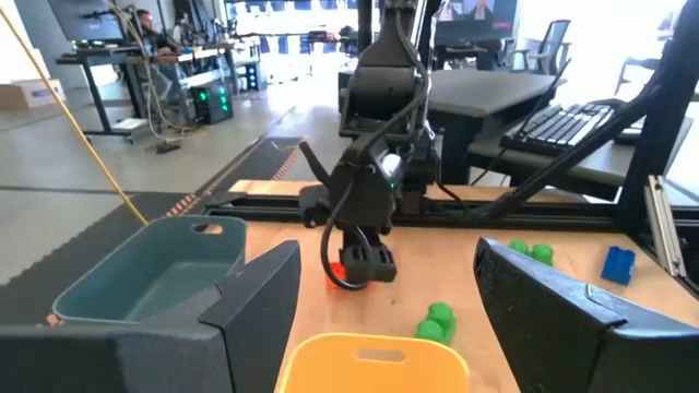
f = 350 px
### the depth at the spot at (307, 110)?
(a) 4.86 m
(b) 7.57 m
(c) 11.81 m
a

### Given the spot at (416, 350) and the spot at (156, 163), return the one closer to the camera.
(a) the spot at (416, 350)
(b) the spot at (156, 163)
a

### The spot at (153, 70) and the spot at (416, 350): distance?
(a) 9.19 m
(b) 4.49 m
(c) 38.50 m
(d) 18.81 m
b

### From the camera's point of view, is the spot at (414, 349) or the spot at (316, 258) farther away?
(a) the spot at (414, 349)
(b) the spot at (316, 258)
b

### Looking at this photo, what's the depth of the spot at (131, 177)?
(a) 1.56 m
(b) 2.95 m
b

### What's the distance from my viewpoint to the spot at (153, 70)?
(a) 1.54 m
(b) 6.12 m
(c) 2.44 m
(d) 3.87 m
d

